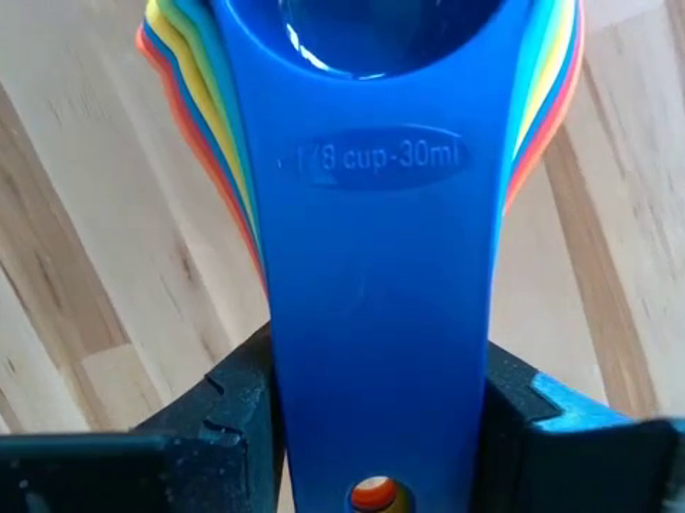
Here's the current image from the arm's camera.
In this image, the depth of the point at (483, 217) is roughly 0.071 m.
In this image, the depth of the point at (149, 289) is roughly 0.190 m.
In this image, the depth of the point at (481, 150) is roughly 0.071 m.
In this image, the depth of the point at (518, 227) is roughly 0.168 m.
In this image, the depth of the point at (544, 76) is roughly 0.080 m.
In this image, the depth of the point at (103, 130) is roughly 0.174 m.
